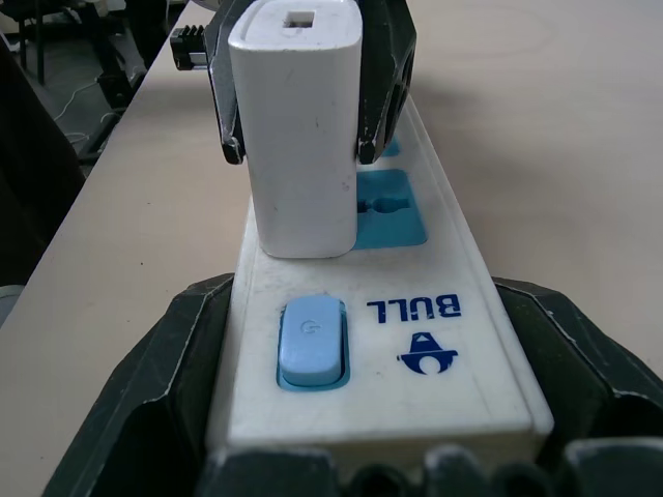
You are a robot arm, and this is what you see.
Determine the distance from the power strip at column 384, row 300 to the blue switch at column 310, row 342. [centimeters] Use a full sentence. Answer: The distance from the power strip at column 384, row 300 to the blue switch at column 310, row 342 is 1.8 cm.
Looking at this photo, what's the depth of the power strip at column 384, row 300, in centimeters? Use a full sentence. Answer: Measured from the camera, the power strip at column 384, row 300 is 8.1 cm away.
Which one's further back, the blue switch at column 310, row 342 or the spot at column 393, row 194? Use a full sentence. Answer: In this photo, of the blue switch at column 310, row 342 and the spot at column 393, row 194, the more distant one is the spot at column 393, row 194.
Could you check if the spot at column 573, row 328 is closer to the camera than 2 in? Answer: nope
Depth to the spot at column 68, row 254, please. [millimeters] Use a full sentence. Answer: From the lens, the spot at column 68, row 254 is about 171 mm away.
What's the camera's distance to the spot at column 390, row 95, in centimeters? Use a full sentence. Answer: Relative to the camera, the spot at column 390, row 95 sits at a depth of 9.5 cm.
